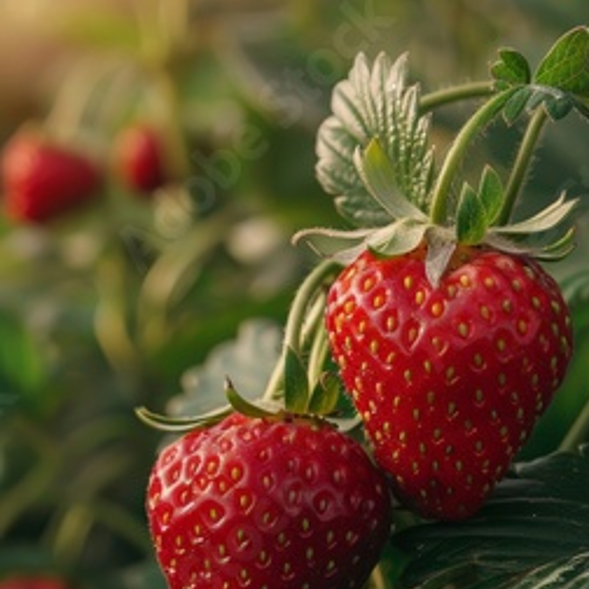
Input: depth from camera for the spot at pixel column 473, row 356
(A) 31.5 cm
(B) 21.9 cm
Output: A
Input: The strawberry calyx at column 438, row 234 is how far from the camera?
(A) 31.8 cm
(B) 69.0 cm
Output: A
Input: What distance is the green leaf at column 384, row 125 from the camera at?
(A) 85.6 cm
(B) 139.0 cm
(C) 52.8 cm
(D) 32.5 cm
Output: D
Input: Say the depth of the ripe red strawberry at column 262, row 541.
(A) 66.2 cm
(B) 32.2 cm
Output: B
